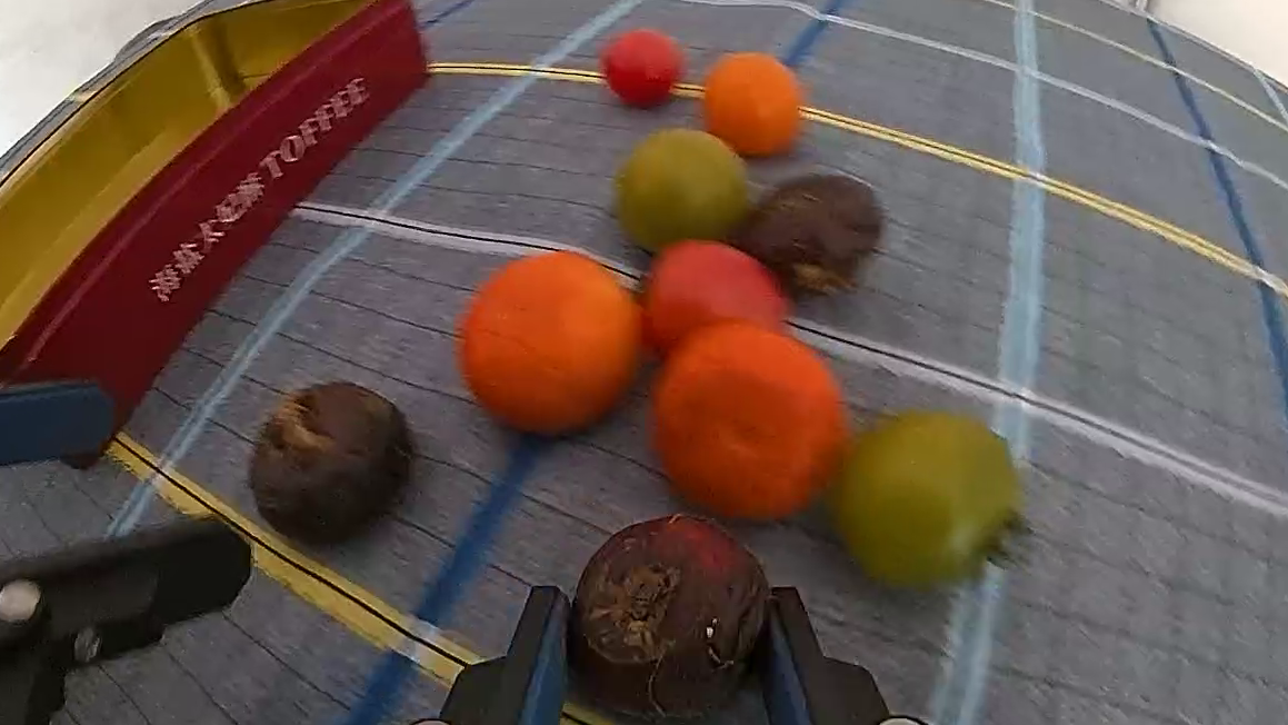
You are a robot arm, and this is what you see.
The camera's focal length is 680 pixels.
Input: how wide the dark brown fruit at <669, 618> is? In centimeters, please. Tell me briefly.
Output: 3.1 centimeters
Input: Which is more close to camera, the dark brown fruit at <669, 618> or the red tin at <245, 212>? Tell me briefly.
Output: Going with the dark brown fruit.
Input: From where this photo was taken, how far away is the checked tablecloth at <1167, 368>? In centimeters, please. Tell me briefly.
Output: The depth is 15.9 centimeters.
